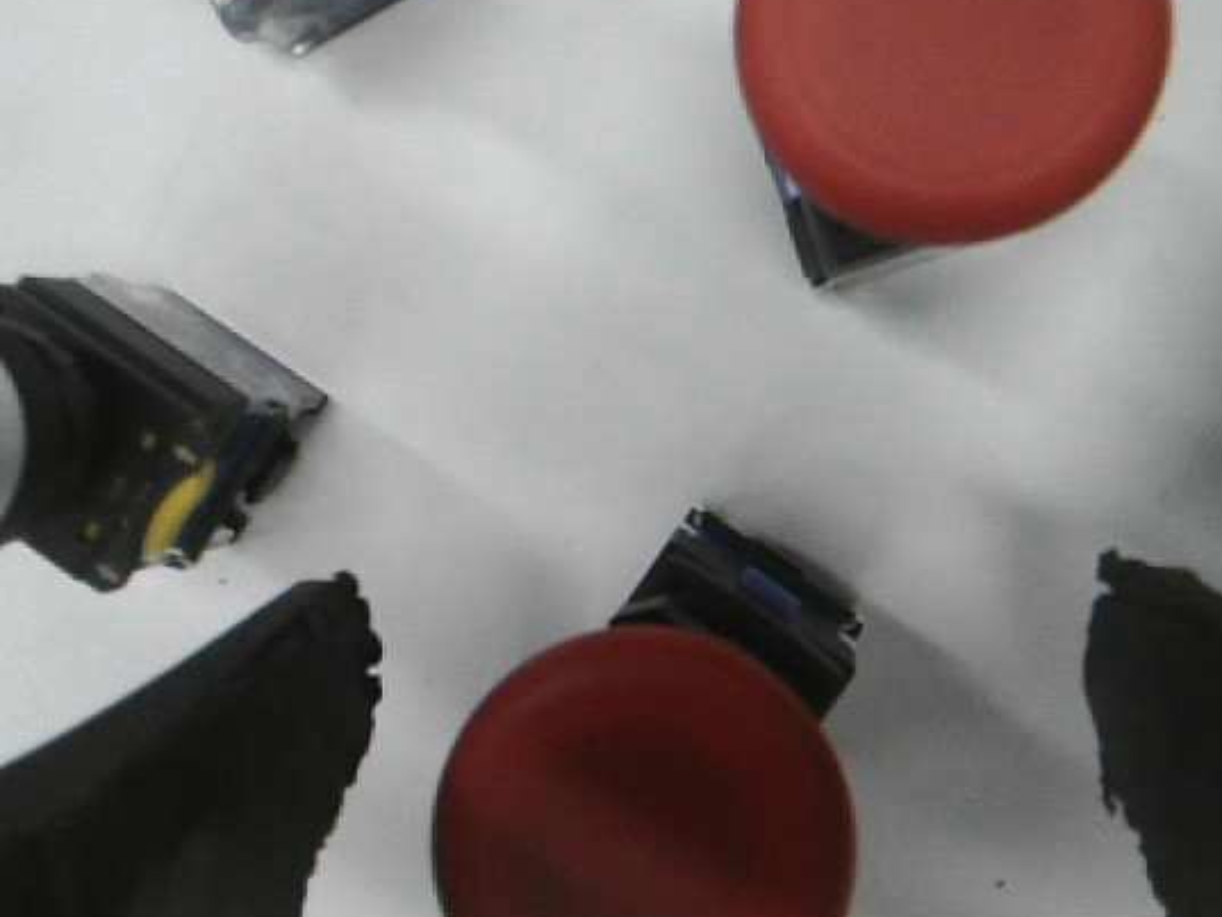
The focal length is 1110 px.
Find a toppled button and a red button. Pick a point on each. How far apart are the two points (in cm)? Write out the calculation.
Toppled button: at (139, 456), depth ≈ 14.2 cm
Red button: at (645, 808), depth ≈ 10.0 cm
Gap across the image ≈ 7.3 cm
Depth gap = 14.2 - 10.0 = 4.2 cm
Total distance = sqrt(gap across the image^2 + depth gap^2) = sqrt(7.3^2 + 4.2^2) = 8.4 cm
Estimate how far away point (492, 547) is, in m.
0.177
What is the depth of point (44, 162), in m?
0.183
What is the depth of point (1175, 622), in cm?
9.7
